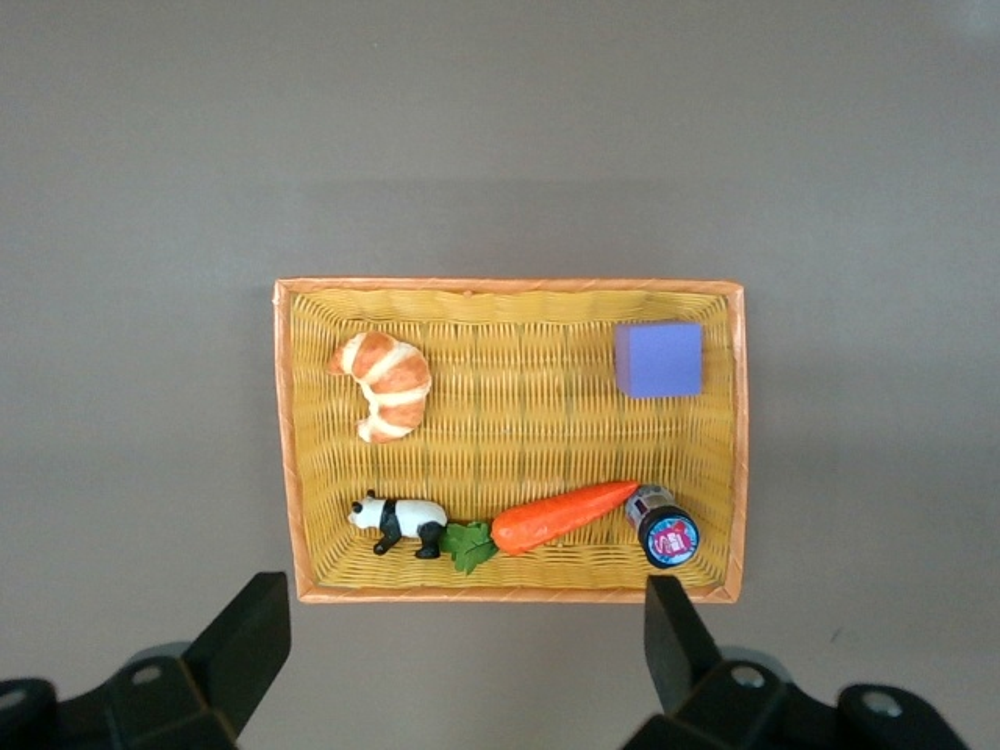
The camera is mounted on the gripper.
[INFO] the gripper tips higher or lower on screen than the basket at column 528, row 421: Lower
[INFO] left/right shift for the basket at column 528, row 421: Right 3.2cm
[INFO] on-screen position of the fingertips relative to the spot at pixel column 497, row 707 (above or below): Above
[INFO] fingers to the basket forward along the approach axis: 41.0cm
